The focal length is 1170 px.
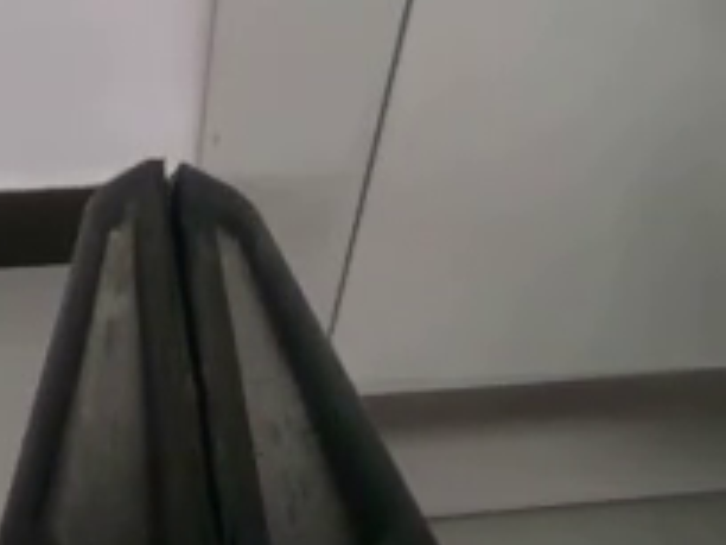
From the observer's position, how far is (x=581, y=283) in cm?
55.3

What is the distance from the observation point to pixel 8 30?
2.021 feet

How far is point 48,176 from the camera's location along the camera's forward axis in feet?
2.260

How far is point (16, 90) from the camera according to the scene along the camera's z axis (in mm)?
643

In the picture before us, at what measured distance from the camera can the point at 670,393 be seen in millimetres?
763

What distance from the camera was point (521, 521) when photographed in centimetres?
69.5

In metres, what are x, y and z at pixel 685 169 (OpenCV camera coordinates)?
(0.127, -0.043, 0.520)

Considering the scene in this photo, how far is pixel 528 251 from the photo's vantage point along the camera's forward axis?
1.725 feet

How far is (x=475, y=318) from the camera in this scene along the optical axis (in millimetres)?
549

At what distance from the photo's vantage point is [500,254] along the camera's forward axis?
52.2cm
